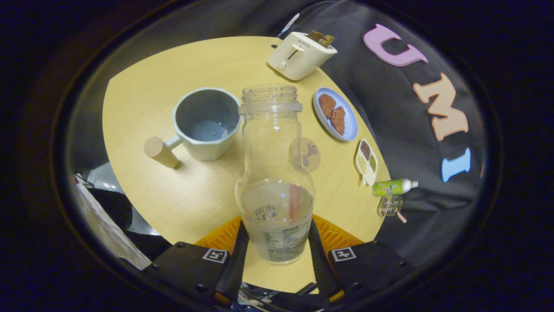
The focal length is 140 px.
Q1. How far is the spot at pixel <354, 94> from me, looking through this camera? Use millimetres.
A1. About 609 millimetres.

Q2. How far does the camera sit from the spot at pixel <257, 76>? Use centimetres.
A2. About 31.0 centimetres.

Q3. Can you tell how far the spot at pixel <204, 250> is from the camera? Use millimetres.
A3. About 64 millimetres.

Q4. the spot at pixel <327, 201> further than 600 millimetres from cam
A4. No.

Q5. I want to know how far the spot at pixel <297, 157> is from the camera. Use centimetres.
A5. About 9.6 centimetres.

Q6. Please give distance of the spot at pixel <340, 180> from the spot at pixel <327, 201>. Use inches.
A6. About 3.1 inches.

